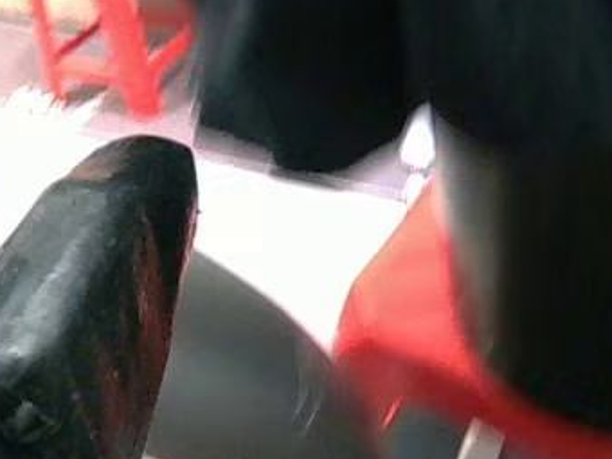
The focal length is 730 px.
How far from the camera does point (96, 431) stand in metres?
0.067

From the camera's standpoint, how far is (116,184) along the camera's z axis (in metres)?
0.078

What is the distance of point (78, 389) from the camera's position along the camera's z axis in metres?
0.063

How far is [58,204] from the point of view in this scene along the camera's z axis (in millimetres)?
74

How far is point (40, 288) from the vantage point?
64mm

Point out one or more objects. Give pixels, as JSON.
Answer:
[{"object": "red stool", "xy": [107, 6]}]

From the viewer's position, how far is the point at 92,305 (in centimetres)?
6.6

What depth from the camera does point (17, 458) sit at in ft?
0.201

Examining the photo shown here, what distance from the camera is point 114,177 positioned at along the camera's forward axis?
0.079m
